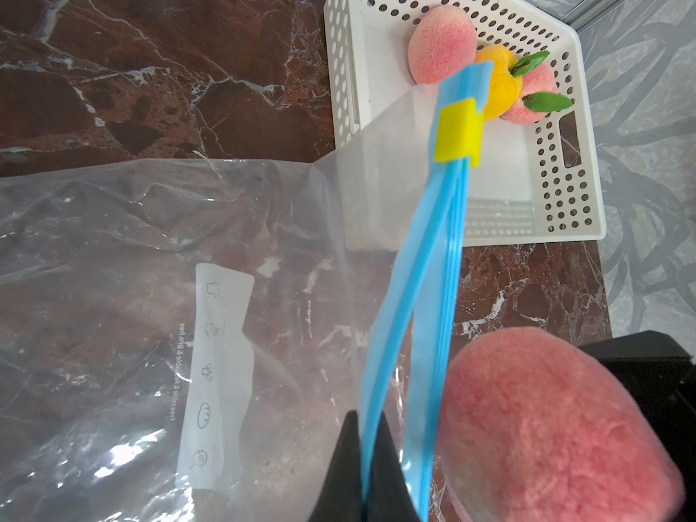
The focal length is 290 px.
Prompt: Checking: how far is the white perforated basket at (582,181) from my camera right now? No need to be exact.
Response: 14 in.

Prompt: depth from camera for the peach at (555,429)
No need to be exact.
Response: 3 in.

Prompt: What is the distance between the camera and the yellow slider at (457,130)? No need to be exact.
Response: 3 in.

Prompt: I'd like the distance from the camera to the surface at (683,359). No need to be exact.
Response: 5 in.

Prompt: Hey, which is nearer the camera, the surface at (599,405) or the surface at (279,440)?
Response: The surface at (599,405).

